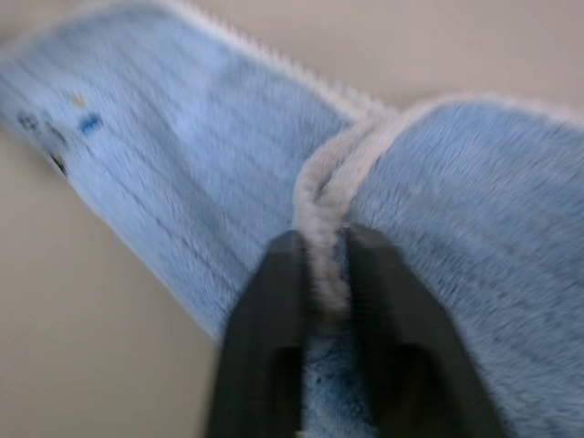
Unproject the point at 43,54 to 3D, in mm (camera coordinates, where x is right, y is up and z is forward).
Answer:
(-111, 75, 162)

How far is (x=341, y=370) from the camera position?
0.079m

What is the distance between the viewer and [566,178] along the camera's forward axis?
99 mm

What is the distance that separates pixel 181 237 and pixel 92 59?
10.5 centimetres

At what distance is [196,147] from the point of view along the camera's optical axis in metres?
0.137

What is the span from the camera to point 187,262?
11.2 centimetres

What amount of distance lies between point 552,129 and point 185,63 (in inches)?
5.55

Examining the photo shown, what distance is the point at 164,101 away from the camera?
0.489ft

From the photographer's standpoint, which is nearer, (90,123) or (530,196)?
(530,196)

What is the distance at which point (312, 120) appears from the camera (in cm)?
13.2

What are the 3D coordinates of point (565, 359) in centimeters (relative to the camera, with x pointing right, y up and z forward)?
(6.3, -3.2, 8.0)

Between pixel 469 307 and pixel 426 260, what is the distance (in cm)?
1.5

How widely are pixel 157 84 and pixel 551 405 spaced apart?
0.168 meters

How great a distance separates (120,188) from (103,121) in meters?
0.033

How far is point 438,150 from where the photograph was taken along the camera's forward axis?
112 millimetres

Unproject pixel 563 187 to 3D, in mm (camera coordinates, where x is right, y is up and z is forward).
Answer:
(76, 9, 98)

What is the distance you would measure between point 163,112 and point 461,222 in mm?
118

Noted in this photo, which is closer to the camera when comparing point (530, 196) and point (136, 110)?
point (530, 196)

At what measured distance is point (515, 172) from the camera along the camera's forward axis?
10.5cm

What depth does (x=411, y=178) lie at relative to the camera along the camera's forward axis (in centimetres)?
10.8
